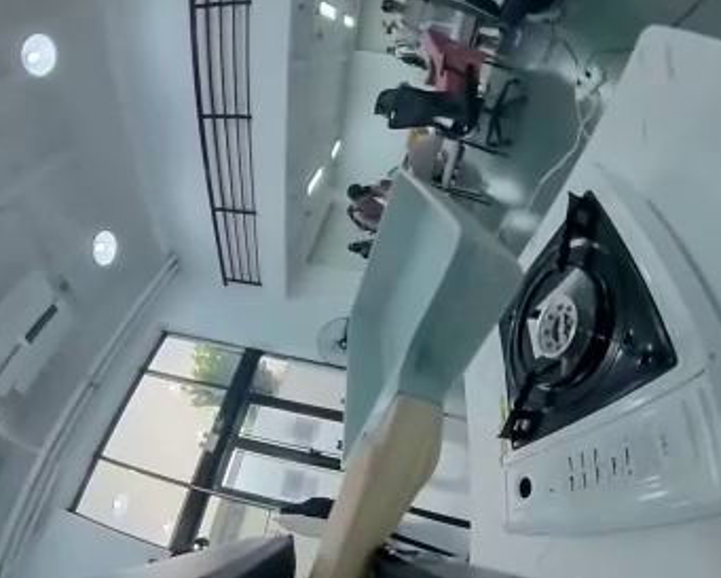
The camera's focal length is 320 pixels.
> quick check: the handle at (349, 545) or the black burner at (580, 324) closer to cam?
The handle.
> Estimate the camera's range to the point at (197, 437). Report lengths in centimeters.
Roughly 401.6 centimeters.
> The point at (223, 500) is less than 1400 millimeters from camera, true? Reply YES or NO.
NO.
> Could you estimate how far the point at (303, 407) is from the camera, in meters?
Roughly 4.693 meters.
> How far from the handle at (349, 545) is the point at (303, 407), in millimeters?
Roughly 5015 millimeters.
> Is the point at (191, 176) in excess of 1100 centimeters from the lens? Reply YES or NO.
NO.
